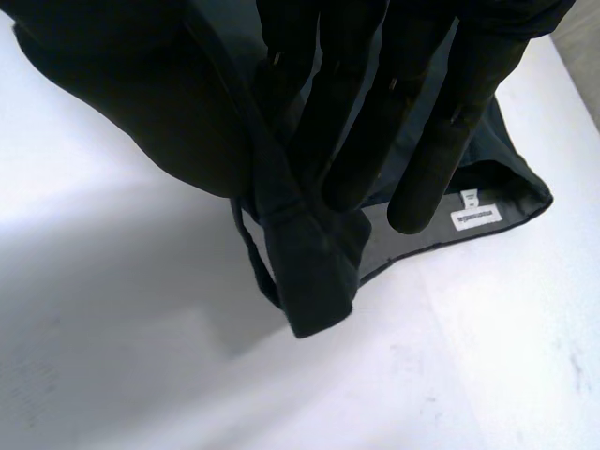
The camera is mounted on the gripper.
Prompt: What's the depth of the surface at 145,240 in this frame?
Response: 191 millimetres

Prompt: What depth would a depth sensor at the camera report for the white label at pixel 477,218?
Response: 324 millimetres

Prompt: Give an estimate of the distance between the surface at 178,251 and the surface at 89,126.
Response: 82 millimetres

